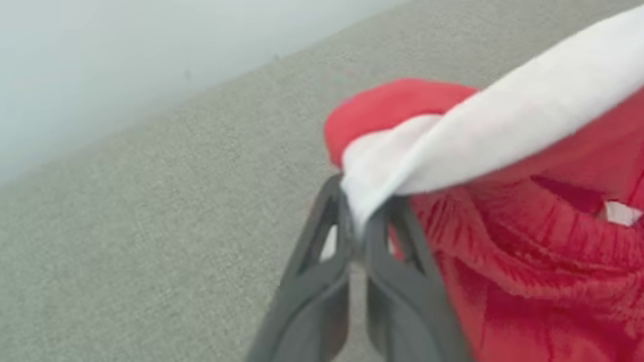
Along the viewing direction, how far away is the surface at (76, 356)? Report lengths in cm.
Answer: 24.7 cm
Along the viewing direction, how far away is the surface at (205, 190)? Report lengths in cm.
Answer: 30.6 cm
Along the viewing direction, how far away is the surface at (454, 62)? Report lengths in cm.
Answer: 35.9 cm
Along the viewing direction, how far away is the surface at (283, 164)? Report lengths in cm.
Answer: 31.1 cm
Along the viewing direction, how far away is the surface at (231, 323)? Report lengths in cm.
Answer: 24.6 cm
